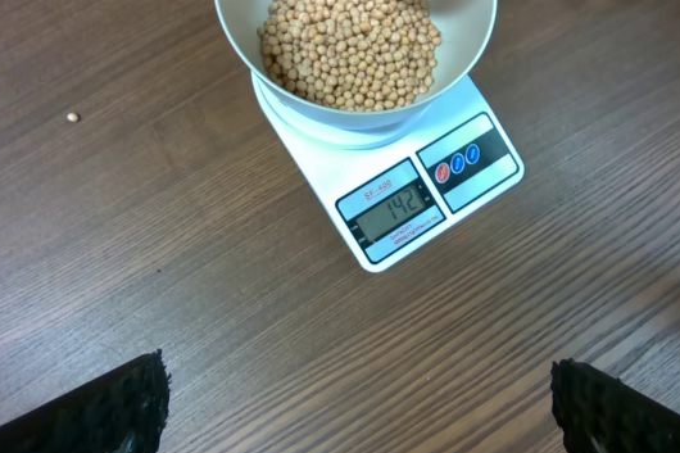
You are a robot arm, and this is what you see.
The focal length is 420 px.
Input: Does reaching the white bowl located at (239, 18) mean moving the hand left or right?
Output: left
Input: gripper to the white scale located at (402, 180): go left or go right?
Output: right
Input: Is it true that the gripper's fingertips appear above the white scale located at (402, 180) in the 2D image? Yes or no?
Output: No
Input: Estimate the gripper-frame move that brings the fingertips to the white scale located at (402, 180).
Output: Right: 0.9 inches / down: 1.2 inches / forward: 9.0 inches
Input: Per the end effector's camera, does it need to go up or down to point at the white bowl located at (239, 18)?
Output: up
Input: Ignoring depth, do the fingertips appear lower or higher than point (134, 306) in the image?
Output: Lower
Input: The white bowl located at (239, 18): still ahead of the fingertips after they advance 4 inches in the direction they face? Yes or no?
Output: Yes
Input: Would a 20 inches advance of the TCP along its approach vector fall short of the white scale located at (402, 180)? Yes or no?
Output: No
